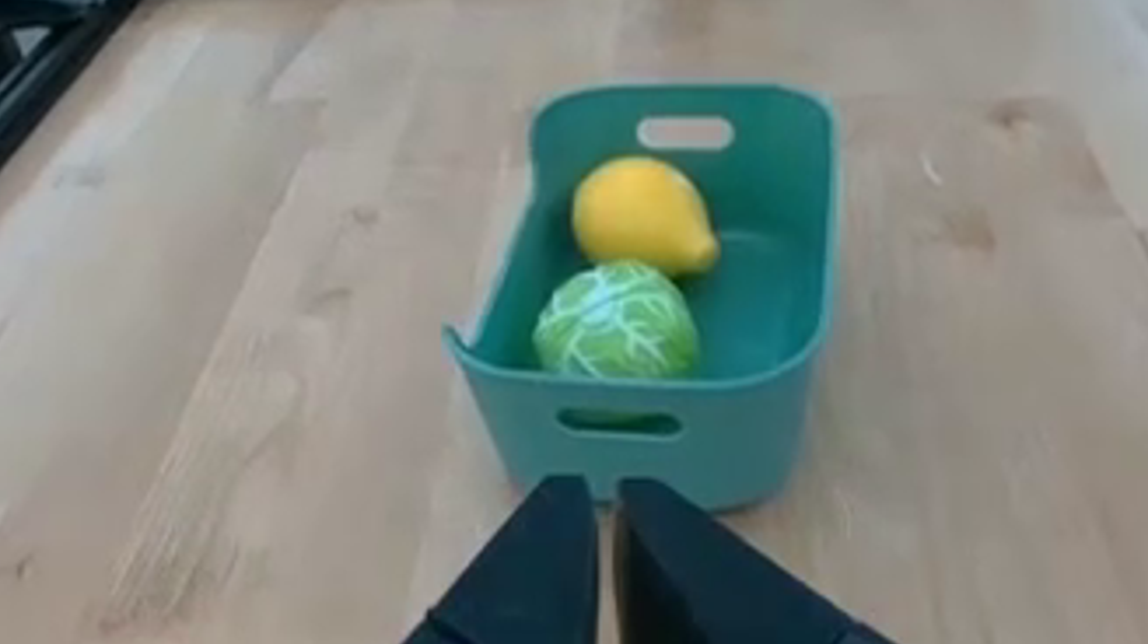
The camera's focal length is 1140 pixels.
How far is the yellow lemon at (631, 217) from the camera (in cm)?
38.6
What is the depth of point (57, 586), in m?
0.34
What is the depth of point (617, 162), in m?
0.39
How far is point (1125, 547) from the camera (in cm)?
29.4
